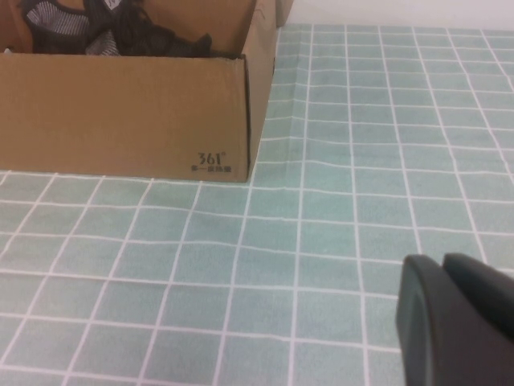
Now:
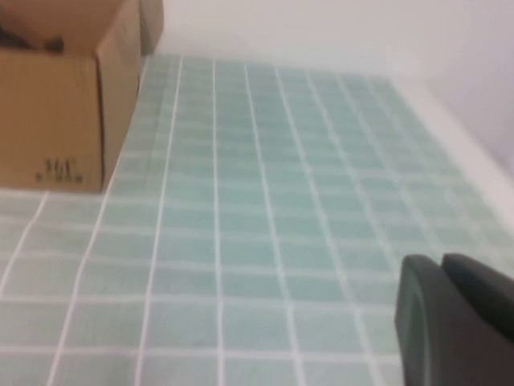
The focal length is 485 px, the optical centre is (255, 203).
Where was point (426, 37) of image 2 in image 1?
out of view
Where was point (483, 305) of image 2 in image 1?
on the gripper
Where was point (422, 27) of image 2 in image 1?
out of view
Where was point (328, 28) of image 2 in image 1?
out of view
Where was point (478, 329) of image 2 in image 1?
on the gripper
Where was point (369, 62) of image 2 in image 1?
out of view
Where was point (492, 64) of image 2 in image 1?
out of view
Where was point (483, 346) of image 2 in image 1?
on the gripper
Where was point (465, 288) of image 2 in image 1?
on the gripper
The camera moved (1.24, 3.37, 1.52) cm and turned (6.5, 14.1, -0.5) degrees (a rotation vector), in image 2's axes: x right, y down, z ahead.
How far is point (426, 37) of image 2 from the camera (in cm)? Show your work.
Match in image 1: out of view, so can't triangulate
Depth by eye ≈ 62.6 cm
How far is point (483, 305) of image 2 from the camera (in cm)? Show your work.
Match in image 1: it moves with the camera, so can't triangulate
Depth by eye ≈ 9.2 cm
